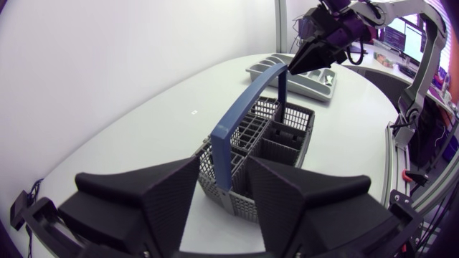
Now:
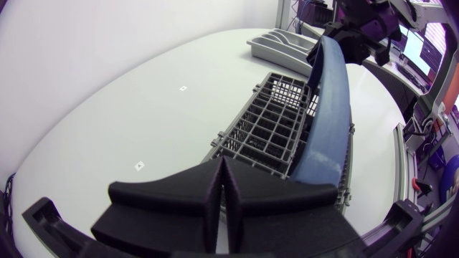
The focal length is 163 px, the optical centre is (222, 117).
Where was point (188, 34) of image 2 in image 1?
[198, 65]
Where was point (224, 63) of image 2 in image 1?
[227, 90]
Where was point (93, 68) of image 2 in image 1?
[119, 96]
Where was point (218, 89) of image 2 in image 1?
[221, 112]
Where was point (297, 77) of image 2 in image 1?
[290, 95]
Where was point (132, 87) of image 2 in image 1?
[153, 112]
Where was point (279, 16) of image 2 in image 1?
[278, 39]
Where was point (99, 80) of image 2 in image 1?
[125, 106]
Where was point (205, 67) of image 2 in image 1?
[212, 94]
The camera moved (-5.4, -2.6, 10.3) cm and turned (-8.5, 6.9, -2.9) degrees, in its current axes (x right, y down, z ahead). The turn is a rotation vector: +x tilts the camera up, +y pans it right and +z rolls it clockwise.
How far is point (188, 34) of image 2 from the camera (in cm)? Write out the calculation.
Same point in image 1: (198, 65)
Lens distortion: too large to triangulate
Estimated depth ~ 65.8 cm
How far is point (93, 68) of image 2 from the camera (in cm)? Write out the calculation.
Same point in image 1: (119, 96)
Lens distortion: too large to triangulate
Estimated depth ~ 39.8 cm
